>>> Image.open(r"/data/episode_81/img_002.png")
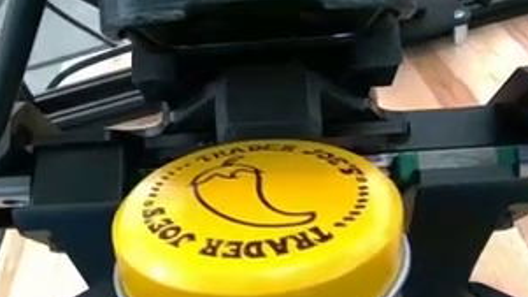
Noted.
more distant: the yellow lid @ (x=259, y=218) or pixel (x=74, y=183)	pixel (x=74, y=183)
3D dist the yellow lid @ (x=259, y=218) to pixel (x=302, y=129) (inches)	1.5
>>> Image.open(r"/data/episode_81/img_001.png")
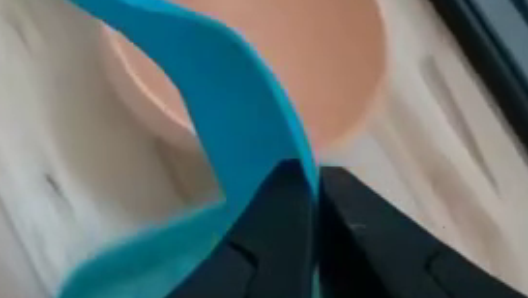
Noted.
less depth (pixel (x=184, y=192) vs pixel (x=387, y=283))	pixel (x=387, y=283)
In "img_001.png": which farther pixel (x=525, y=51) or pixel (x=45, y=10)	pixel (x=525, y=51)
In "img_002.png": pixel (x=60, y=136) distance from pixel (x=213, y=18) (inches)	2.3
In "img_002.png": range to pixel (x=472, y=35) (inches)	20.9
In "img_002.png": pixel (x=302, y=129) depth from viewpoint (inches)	4.8
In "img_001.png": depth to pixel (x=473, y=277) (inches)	2.7
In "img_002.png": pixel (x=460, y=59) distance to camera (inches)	19.9
